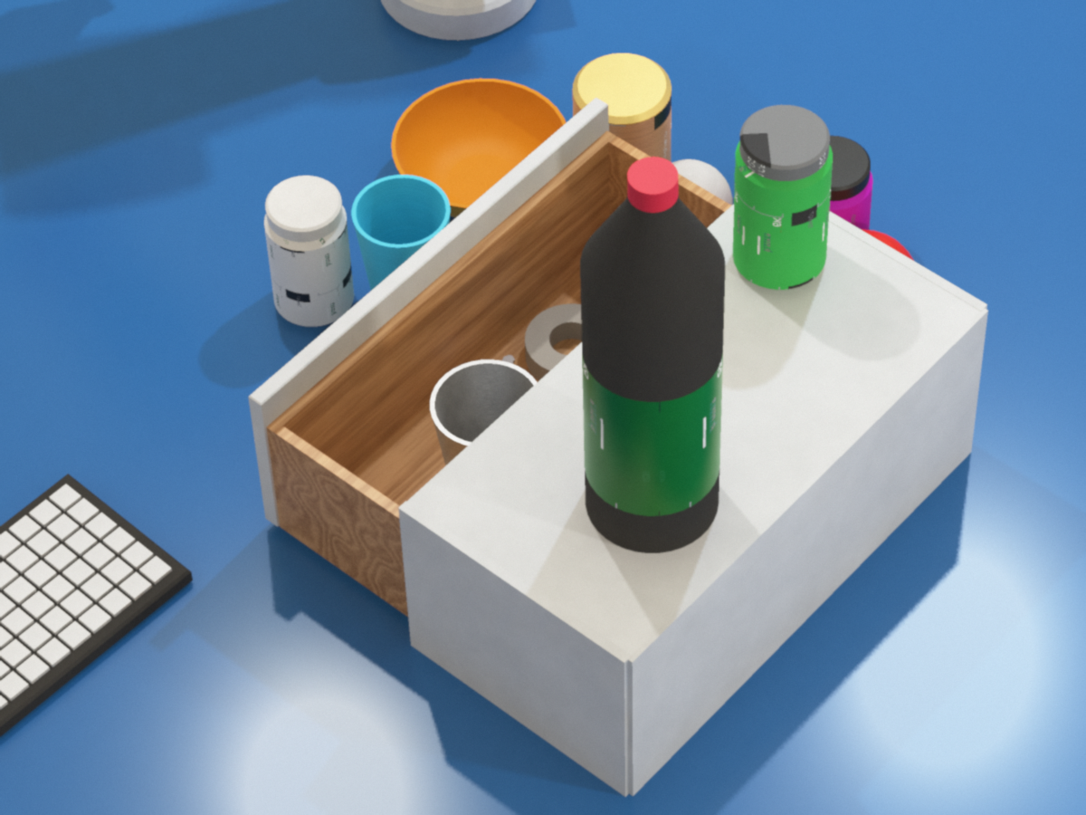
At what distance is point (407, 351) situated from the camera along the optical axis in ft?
7.943

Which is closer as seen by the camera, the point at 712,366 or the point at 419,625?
the point at 712,366

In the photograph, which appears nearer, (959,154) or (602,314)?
(602,314)

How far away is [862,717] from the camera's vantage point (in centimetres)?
231.7

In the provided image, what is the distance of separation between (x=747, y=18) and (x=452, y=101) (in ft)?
0.869

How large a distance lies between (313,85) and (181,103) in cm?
10.5

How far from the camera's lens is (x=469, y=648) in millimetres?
2303

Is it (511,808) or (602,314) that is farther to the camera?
(511,808)

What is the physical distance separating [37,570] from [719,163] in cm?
63.1

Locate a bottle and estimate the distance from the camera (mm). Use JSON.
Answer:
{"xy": [652, 367], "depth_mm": 2069}

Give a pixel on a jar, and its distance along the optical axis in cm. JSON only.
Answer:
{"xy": [782, 197], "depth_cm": 227.6}

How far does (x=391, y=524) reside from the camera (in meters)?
2.297

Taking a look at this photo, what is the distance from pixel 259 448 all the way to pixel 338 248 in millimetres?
201

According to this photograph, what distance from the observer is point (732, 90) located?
2.695 metres

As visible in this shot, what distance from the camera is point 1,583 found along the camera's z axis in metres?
2.384

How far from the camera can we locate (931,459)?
2.403 m

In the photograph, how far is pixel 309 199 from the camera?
248.1cm

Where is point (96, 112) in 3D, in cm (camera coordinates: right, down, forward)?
(-35.3, -23.3, 269.6)

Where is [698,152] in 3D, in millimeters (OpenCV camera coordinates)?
(121, -198, 2653)
